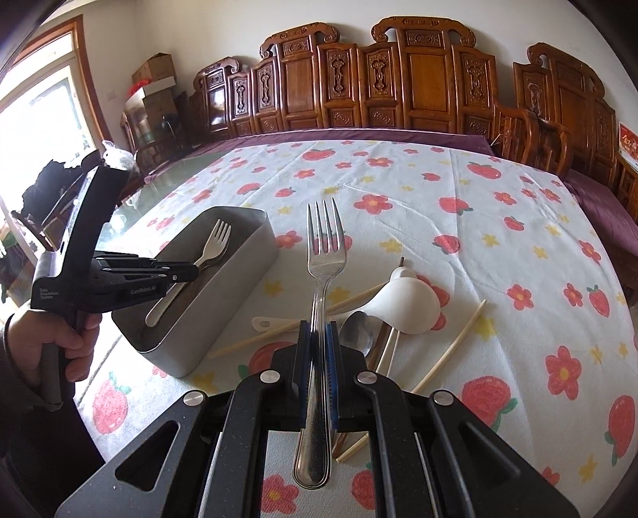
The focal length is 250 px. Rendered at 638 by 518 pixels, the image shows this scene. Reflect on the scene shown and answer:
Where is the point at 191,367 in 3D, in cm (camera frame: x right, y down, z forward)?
(-12.0, 9.4, 20.0)

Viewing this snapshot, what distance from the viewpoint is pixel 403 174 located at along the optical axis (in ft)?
1.336

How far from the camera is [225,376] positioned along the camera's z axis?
19.7 cm

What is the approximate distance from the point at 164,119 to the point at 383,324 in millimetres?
2003

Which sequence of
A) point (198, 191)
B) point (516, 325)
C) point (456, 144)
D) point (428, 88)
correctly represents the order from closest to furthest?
point (516, 325)
point (198, 191)
point (456, 144)
point (428, 88)

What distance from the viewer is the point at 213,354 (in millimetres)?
214

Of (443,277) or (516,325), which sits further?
(443,277)

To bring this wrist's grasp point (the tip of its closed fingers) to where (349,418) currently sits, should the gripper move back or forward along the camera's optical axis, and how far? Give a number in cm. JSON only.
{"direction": "back", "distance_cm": 6.4}

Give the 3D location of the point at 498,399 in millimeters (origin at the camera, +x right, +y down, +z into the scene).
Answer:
(144, 104, 136)

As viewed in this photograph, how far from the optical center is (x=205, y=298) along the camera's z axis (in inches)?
8.02

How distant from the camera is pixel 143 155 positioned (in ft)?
4.310

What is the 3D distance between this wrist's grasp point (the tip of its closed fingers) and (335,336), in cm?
2.5

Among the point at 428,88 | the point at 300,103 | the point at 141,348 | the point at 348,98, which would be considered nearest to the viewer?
the point at 141,348

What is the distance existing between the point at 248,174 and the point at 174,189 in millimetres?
275

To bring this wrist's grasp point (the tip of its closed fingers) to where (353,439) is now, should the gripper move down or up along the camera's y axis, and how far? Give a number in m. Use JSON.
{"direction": "down", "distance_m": 0.086}

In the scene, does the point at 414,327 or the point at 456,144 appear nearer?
the point at 414,327

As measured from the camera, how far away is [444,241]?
269 millimetres

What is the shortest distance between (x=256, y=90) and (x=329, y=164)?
124.8 cm

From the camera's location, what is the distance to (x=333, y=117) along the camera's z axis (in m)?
1.146

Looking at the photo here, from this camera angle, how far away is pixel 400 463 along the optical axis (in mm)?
42

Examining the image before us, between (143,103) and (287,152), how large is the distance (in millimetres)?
1678

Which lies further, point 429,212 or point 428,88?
point 428,88

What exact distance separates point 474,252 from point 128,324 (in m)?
0.422

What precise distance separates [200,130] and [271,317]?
1.981 meters

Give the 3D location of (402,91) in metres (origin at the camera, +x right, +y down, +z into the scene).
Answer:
(0.408, -0.860, 0.906)

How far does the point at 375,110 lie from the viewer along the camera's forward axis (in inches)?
40.51

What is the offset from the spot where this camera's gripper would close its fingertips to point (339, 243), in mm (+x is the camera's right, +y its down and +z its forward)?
(14, -54, 39)
